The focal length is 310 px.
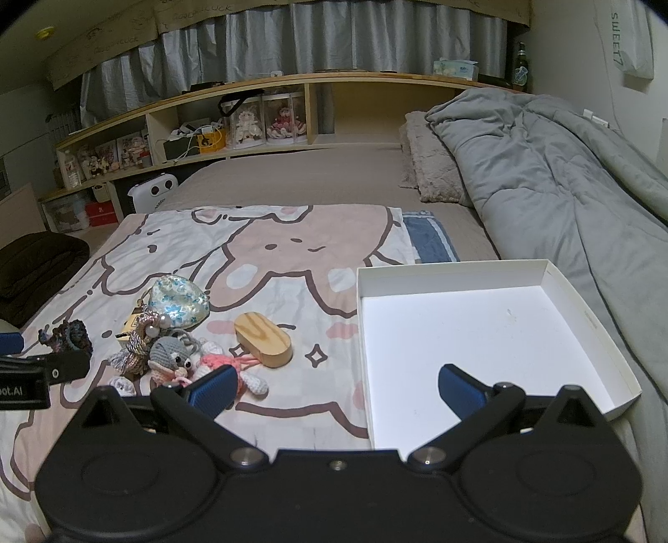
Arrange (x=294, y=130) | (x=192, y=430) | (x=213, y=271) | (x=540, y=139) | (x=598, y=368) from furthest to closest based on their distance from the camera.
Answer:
(x=294, y=130), (x=540, y=139), (x=213, y=271), (x=598, y=368), (x=192, y=430)

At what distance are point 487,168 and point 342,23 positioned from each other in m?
1.04

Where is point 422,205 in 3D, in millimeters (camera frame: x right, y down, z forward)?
(208, -217, 761)

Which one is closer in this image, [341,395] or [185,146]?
[341,395]

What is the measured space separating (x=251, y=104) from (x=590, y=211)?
1221mm

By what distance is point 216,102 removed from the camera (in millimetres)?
1179

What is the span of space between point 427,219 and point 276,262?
336mm

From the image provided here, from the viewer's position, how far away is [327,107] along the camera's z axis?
123.2 cm

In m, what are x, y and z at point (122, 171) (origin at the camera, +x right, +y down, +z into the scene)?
(-1.056, -0.569, 1.147)

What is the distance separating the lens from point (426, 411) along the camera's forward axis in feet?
0.98

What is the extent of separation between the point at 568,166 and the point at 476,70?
74.7 cm

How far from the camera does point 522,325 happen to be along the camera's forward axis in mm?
380

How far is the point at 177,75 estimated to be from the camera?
43.60 inches

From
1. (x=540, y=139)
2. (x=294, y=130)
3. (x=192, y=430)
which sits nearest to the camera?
(x=192, y=430)

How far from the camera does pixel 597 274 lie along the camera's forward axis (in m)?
0.34

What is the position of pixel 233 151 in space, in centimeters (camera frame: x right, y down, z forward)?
(-44.1, -56.2, 112.6)

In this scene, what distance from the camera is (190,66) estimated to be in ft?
3.67

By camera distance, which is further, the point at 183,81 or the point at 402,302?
the point at 183,81

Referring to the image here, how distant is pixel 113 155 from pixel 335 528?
5.920 feet

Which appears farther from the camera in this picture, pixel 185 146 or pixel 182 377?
pixel 185 146

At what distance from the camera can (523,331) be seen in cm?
37.0

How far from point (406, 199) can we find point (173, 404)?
799 millimetres

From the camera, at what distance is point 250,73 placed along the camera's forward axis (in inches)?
45.11
